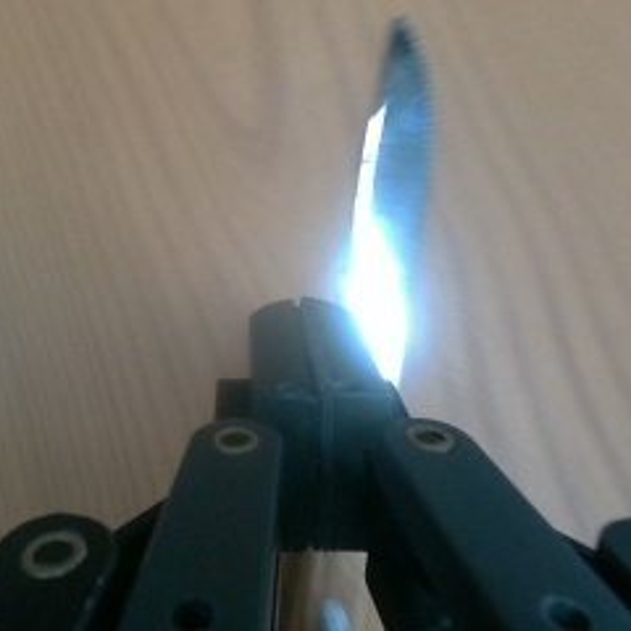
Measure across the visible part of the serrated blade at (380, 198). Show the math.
Actual size ≈ 1.7 cm
Opposite edges: (355, 195), (423, 204)
Size in pixels = √((423 - 355)² + (204 - 195)²) = 69 px
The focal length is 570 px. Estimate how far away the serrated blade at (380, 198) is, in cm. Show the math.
Distance from the camera = focal length · actual size / size in pixels = 570 · 1.7 / 69 = 14.0 cm
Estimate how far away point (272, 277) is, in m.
0.14
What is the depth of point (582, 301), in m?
0.13
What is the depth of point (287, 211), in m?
0.14
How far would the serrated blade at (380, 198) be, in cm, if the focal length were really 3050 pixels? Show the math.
Distance from the camera = focal length · actual size / size in pixels = 3050 · 1.7 / 69 = 75.1 cm
